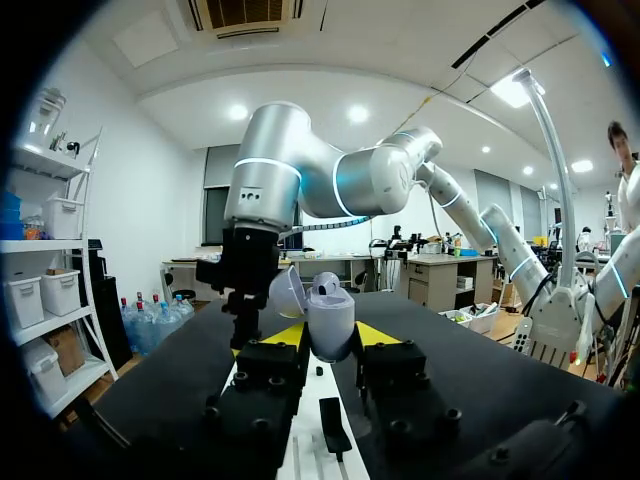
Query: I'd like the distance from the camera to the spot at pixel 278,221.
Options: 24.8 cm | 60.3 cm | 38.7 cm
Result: 24.8 cm
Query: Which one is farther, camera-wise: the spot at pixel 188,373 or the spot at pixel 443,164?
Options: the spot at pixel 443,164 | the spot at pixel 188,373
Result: the spot at pixel 443,164
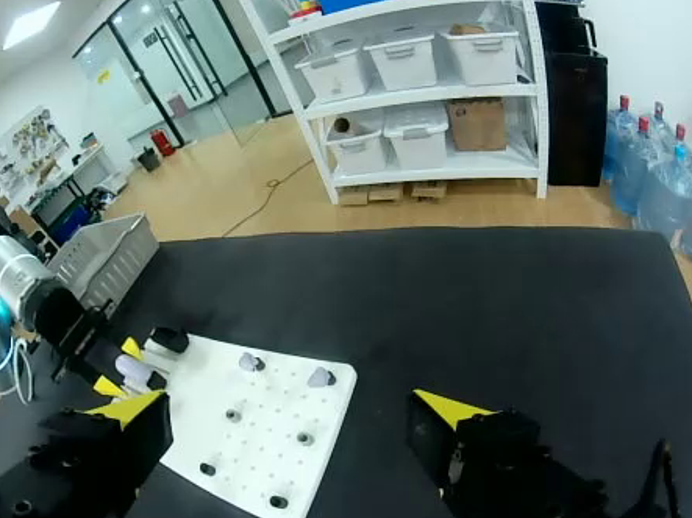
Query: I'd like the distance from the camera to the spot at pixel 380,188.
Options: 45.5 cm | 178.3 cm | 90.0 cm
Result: 178.3 cm
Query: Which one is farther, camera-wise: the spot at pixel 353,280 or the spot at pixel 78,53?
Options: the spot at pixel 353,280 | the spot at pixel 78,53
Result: the spot at pixel 78,53
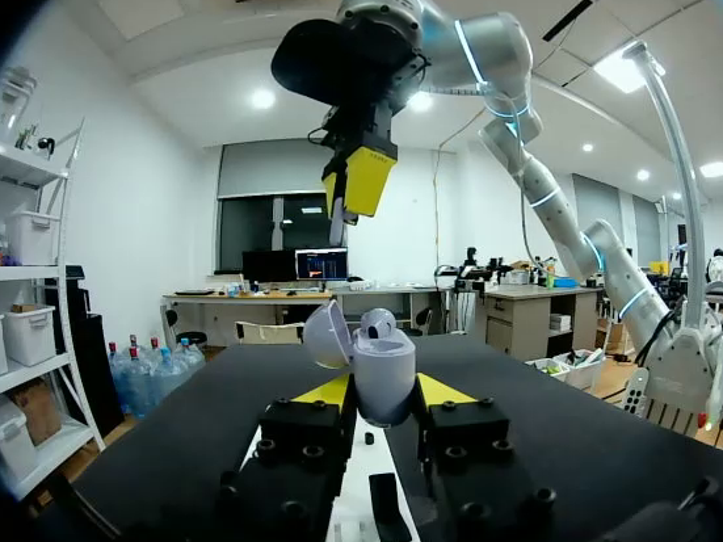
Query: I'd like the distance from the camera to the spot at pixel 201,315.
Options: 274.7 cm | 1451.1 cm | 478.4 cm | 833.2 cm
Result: 274.7 cm
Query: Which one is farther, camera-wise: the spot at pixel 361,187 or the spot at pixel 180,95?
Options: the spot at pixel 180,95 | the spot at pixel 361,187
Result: the spot at pixel 180,95
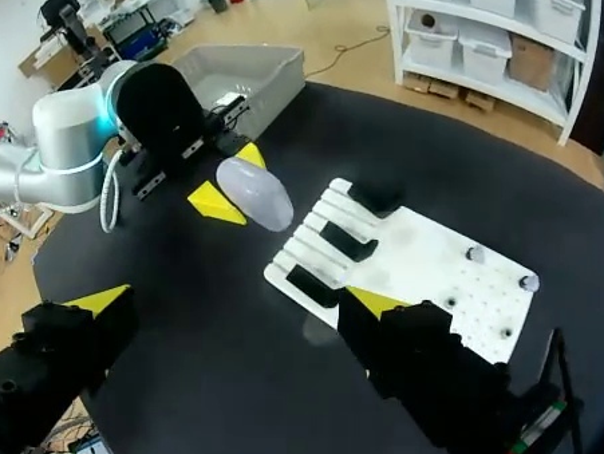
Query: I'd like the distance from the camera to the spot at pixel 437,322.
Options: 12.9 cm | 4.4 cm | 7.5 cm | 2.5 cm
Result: 7.5 cm
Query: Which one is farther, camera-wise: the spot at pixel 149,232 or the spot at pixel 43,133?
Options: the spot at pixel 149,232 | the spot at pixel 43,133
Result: the spot at pixel 149,232
